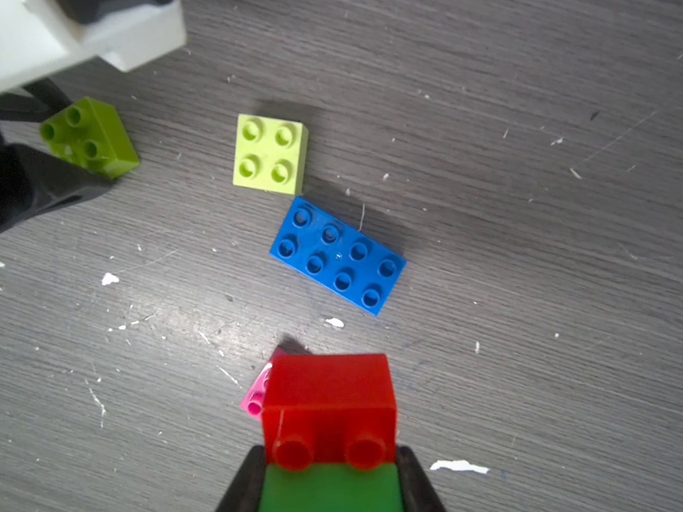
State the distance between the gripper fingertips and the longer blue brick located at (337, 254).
roughly 3.8 inches
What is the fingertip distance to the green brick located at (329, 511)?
I estimate 1.0 inches.
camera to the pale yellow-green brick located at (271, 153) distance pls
The camera is 6.6 inches from the pale yellow-green brick located at (271, 153).
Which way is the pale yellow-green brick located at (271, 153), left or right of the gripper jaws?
Left.
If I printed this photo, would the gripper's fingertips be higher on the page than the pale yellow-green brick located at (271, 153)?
No.
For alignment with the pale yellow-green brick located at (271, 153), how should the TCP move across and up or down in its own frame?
To line the gripper up with the pale yellow-green brick located at (271, 153) in its own frame, it should move 1.4 inches to the left and 2.3 inches up.
